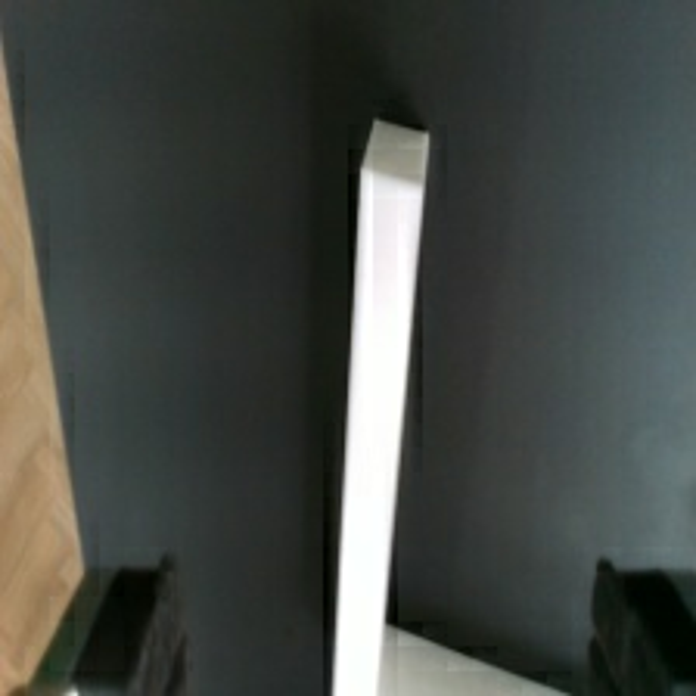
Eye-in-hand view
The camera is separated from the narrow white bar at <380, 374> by 17.8 centimeters.
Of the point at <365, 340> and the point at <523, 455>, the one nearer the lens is the point at <365, 340>.
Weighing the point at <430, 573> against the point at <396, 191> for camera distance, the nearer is the point at <396, 191>.
